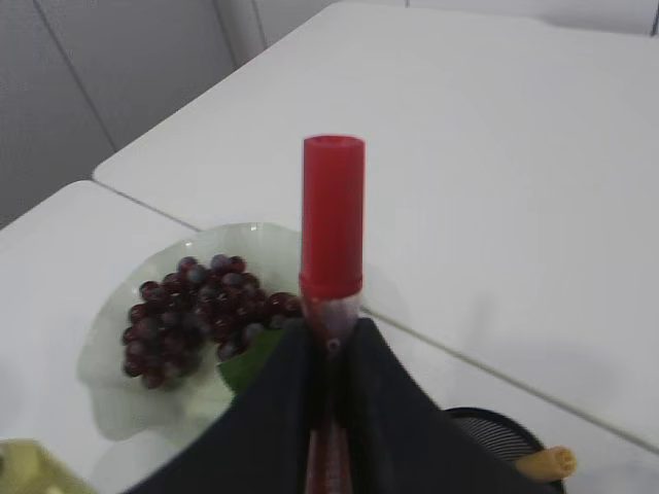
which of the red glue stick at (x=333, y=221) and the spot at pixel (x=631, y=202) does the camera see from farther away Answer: the spot at pixel (x=631, y=202)
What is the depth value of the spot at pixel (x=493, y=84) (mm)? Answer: around 691 millimeters
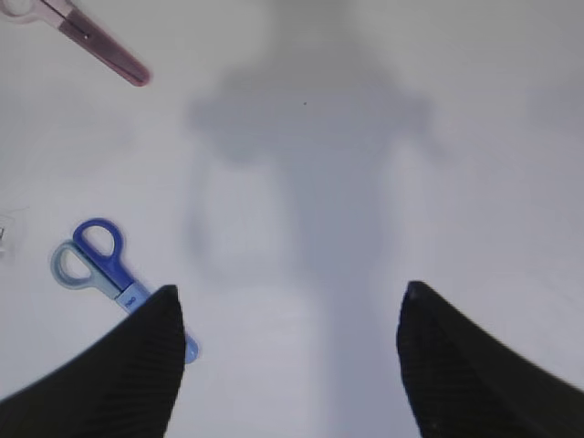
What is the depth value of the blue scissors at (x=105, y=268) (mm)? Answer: around 312 millimeters
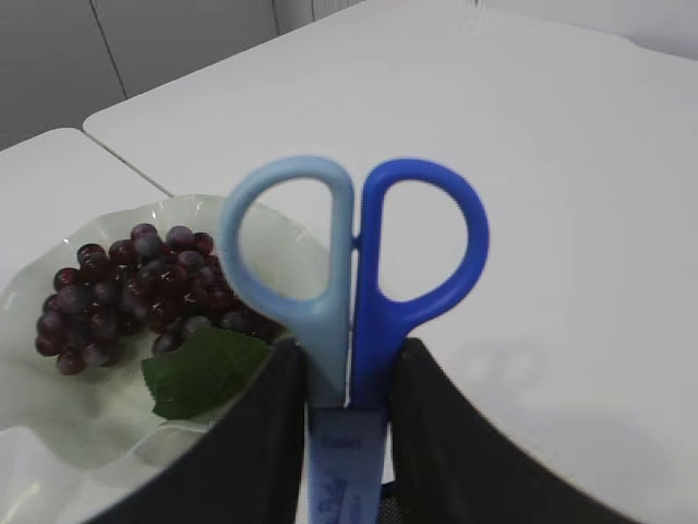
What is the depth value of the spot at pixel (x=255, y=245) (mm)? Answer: around 411 millimeters
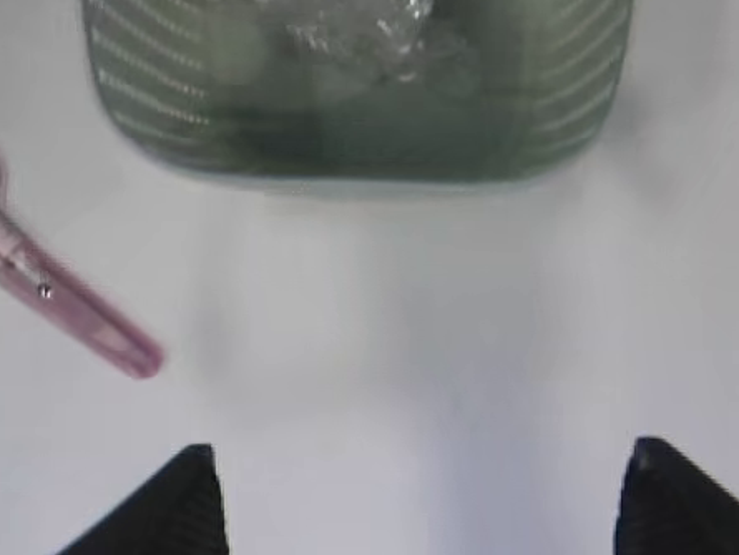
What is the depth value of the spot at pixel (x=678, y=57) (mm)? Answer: around 308 millimeters
